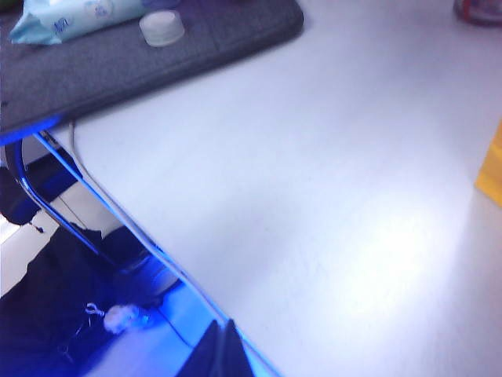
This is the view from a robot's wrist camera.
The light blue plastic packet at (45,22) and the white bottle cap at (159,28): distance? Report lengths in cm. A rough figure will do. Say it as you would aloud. Sixteen centimetres.
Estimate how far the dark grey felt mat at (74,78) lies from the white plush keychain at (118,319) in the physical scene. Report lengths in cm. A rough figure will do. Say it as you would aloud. Seventy-two centimetres.
